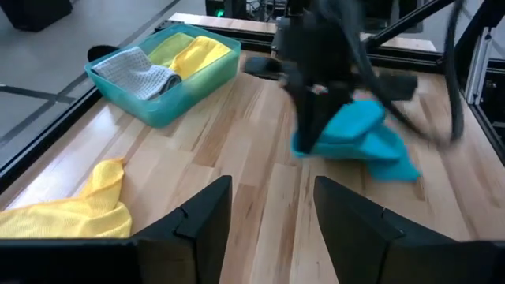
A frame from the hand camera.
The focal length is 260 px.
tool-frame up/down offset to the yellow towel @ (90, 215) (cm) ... down 14
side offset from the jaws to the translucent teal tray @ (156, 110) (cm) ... left 17
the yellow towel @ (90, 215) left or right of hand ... left
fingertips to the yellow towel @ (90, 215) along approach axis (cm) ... 17
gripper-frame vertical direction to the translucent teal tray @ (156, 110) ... down
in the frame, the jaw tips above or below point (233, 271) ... above
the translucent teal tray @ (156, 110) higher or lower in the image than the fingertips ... higher
